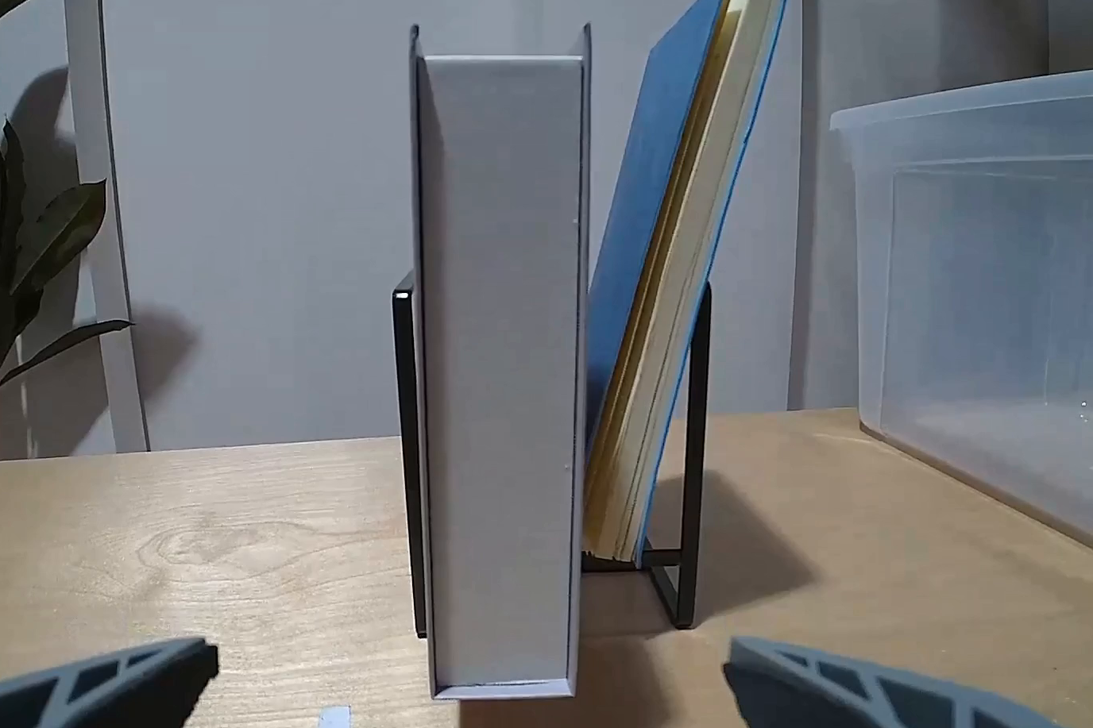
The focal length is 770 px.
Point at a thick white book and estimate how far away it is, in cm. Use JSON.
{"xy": [500, 123], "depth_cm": 17.4}
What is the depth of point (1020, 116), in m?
0.353
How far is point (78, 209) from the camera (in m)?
1.114
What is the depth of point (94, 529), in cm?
42.0
